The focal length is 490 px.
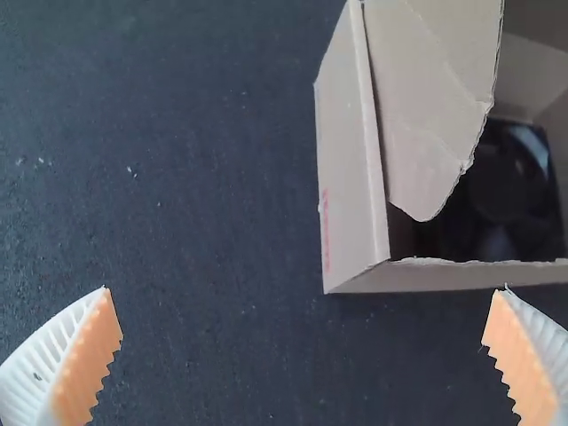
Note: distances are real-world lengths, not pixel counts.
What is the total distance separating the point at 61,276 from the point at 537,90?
31.5 centimetres

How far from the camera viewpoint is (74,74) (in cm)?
26.9

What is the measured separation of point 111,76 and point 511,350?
10.58 inches

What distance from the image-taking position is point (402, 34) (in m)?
0.171

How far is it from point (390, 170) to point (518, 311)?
89mm

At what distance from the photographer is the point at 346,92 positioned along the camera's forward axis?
0.218 m

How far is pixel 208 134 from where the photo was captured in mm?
274

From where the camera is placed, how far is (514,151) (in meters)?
0.295

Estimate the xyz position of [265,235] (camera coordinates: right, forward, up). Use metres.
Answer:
(-0.022, 0.265, -0.007)

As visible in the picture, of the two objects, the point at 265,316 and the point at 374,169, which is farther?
the point at 265,316

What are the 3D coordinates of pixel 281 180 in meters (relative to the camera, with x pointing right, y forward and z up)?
(-0.014, 0.275, 0.023)

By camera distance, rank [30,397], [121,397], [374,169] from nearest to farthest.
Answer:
[30,397] → [374,169] → [121,397]

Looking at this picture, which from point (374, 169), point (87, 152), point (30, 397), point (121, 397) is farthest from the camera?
point (87, 152)

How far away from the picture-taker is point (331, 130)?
0.248m

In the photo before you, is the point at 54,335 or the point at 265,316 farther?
the point at 265,316

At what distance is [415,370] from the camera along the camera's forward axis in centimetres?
25.9

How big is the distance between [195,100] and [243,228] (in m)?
0.084

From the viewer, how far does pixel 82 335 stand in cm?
10.4

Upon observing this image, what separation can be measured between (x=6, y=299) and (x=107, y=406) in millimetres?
84

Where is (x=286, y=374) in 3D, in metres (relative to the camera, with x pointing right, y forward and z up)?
(-0.010, 0.246, -0.079)

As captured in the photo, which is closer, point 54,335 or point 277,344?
point 54,335

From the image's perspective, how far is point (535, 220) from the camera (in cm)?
28.7

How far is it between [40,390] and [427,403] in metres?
0.223
